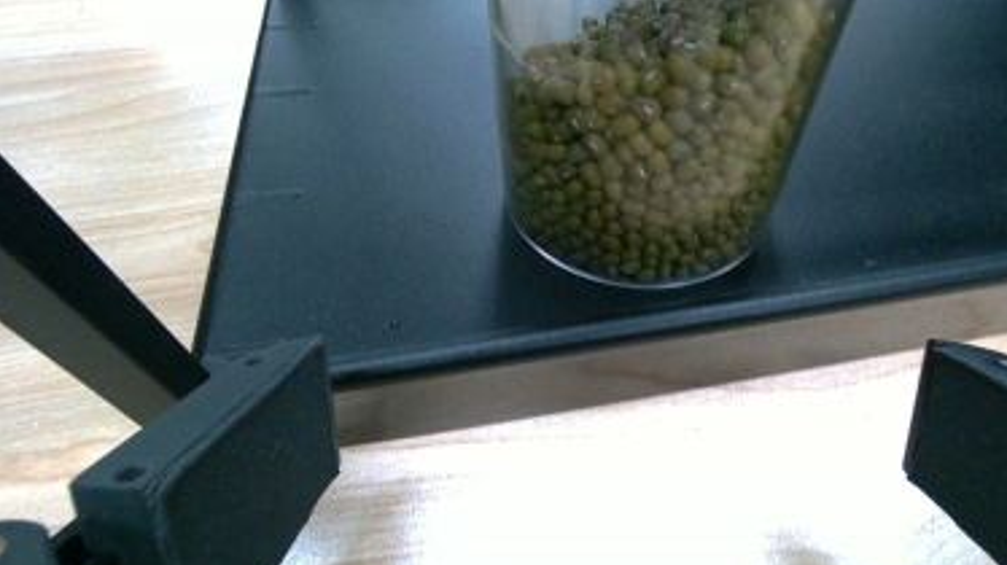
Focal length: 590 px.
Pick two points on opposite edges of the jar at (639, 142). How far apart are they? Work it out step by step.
Real span ≈ 5.8 cm
Opposite edges: (502, 142), (792, 142)
Span in the image = 792 − 502 = 290 px
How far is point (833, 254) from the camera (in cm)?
13.6
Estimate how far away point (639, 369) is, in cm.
13.0
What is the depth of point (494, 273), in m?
0.131
